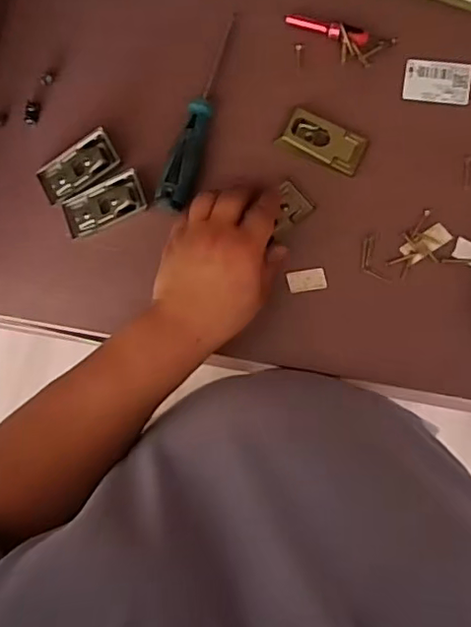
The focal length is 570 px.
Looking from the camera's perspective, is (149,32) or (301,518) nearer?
(301,518)

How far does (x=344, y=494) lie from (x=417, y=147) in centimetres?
34.5

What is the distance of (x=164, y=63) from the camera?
60.7 centimetres

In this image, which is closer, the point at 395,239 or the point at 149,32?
the point at 395,239

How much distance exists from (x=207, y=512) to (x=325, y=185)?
330 mm

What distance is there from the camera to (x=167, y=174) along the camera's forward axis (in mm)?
525

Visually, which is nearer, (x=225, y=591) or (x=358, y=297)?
(x=225, y=591)

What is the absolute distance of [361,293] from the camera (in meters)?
0.523

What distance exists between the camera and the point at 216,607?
258mm

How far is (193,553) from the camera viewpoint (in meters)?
0.290

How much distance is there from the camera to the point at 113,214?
0.548m

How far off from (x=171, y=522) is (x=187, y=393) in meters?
0.213

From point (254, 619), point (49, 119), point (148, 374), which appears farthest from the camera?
point (49, 119)

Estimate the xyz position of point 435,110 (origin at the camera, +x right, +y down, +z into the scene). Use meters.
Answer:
(0.187, -0.190, 0.538)

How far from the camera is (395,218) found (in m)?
0.525

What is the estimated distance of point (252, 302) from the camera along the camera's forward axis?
0.476 meters

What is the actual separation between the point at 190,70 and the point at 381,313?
326 millimetres

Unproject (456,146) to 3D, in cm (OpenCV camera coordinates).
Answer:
(20.4, -15.5, 52.9)

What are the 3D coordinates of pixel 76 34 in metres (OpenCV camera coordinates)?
(-0.167, -0.293, 0.599)

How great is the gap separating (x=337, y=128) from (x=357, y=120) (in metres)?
0.024

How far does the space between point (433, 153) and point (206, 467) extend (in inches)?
14.10

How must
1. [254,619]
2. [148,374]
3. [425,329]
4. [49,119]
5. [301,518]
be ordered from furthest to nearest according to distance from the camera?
1. [49,119]
2. [425,329]
3. [148,374]
4. [301,518]
5. [254,619]

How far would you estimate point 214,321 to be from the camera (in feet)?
1.501
